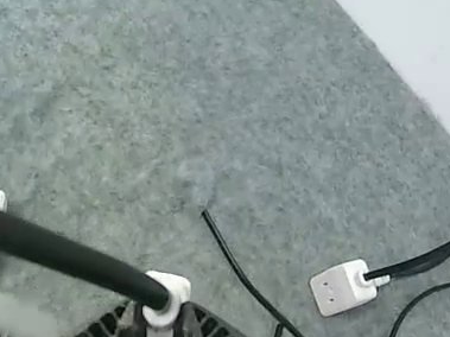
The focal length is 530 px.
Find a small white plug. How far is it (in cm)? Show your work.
Location: (341, 287)
Edges: (342, 263), (358, 305)
Size in pixels = √((358 − 342)² + (305 − 263)²) = 45 px
Physical size ≈ 3.0 cm
Depth = focal length × physical size / size in pixels = 530 × 3.0 / 45 = 35.3 cm
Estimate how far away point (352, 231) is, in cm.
43.1
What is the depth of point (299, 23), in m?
0.50
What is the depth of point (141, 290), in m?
0.11
